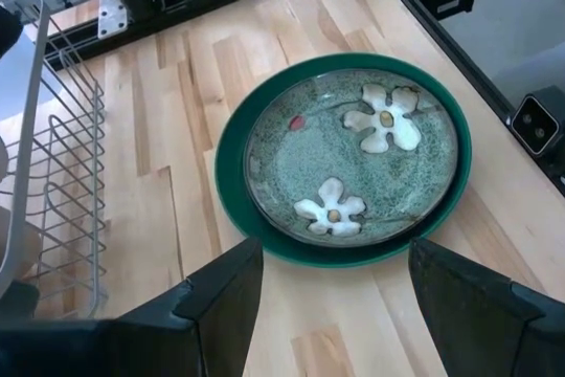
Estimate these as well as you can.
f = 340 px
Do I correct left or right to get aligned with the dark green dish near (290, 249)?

left

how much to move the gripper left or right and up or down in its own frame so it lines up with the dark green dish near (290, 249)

left: 0.025 m, down: 0.095 m

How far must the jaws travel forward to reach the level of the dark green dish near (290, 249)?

0.167 m

